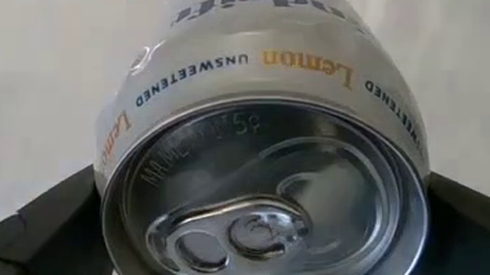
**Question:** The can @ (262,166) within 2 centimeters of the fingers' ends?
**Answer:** no

